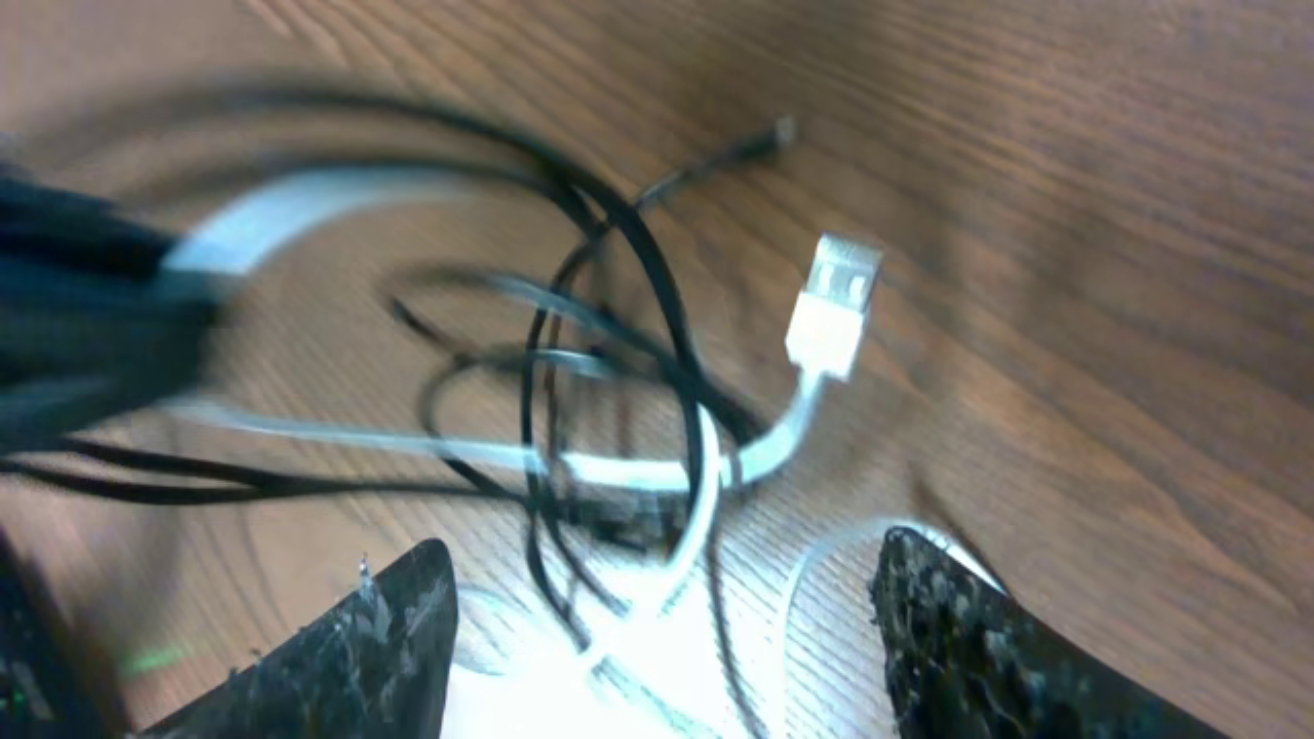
Range to the white USB plug located at (824, 339)? In centimetres, please. Round it.
24 cm
Compute the real length of the white USB plug located at (824, 339). In centimetres, please. Round it.
5 cm
Planning a pinch grasp: is the white USB plug located at (824, 339) narrower than the 5 cm finger gap? (Y/N)
Y
